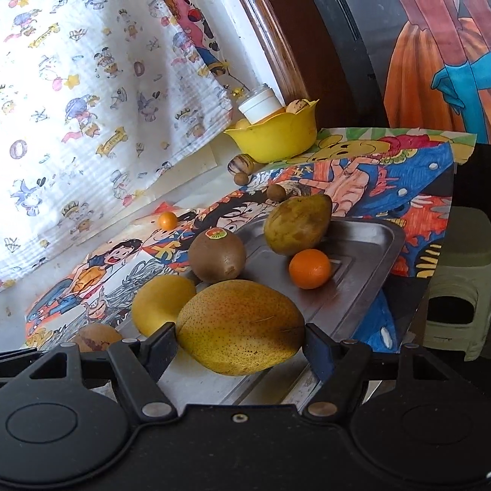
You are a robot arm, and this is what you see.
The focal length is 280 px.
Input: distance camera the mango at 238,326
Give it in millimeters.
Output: 117 mm
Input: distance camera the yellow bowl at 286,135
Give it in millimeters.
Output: 516 mm
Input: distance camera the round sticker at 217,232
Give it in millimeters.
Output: 281 mm
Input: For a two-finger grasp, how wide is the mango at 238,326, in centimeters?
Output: 5.5 cm
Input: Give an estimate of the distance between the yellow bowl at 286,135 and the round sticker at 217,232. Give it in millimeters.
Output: 342 mm
